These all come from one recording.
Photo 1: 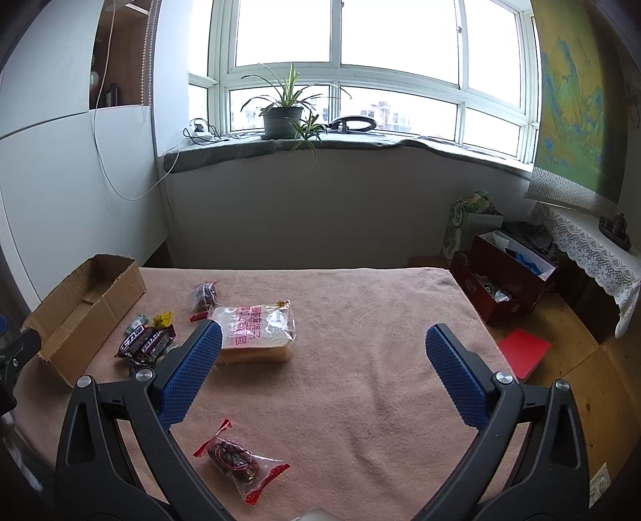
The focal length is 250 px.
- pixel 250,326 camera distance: 27.5cm
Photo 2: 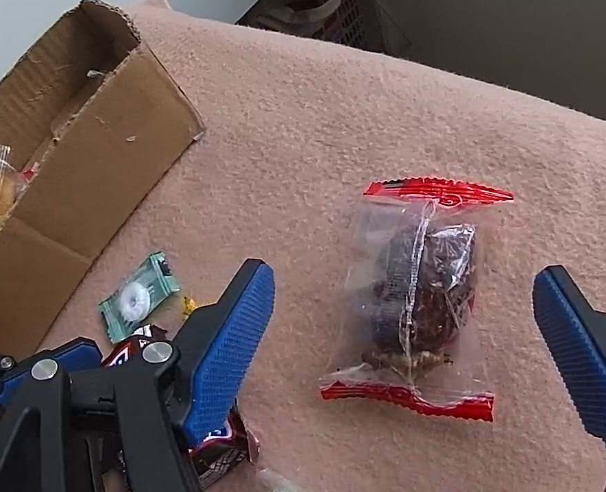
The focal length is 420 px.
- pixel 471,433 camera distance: 12.0cm
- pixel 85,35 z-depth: 27.0cm
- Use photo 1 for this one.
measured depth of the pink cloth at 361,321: 33.7cm
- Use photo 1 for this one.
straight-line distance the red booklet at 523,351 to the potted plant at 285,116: 105.4cm
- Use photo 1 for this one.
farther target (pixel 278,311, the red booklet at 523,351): The red booklet at 523,351
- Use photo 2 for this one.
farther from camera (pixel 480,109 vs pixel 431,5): Pixel 431,5
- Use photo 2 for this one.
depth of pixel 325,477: 13.3cm
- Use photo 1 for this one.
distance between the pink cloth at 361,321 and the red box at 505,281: 60.1cm
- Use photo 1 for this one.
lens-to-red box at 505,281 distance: 62.4cm
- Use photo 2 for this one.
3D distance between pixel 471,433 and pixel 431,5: 71.5cm
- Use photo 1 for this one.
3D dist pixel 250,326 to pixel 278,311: 4.1cm
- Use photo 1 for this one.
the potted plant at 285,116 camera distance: 72.4cm
